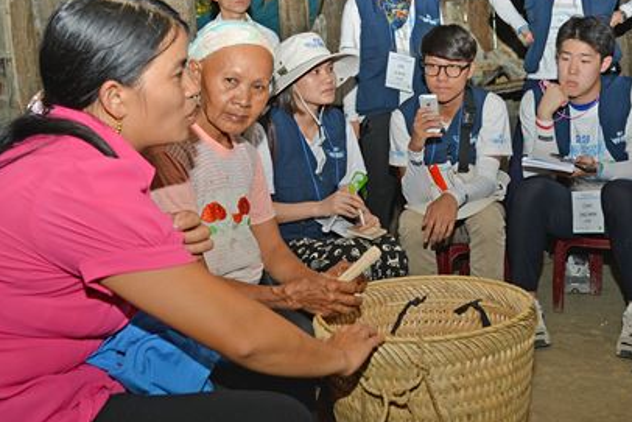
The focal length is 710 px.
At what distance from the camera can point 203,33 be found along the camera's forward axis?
2510 millimetres

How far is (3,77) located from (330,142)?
4899 mm

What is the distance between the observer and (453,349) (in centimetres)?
176

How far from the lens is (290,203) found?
3428 mm

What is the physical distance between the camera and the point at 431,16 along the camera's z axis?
4604 millimetres

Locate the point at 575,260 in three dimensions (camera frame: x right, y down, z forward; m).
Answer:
(1.68, 0.32, 4.48)

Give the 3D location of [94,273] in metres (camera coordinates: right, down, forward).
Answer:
(-0.40, 0.11, 1.34)

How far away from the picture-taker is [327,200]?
3.35 metres

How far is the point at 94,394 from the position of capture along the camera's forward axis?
1556mm

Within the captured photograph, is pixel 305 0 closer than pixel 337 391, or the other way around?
pixel 337 391

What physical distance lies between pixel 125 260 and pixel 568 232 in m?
2.95

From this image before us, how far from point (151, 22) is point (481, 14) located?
20.6 feet

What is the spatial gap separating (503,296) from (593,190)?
170cm

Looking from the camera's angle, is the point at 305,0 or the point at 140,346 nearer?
the point at 140,346

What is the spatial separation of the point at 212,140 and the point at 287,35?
4252 millimetres

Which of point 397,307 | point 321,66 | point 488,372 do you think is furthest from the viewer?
point 321,66

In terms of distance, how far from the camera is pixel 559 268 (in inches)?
158

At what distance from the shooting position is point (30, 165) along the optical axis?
4.49ft

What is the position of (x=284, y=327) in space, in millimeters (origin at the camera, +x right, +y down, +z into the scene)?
(-66, 247, 1521)

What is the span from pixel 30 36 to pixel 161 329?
640 centimetres

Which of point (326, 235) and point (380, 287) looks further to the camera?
point (326, 235)

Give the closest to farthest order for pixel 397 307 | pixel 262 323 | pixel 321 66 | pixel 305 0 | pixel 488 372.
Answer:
pixel 262 323
pixel 488 372
pixel 397 307
pixel 321 66
pixel 305 0

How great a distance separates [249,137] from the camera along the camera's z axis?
310 centimetres
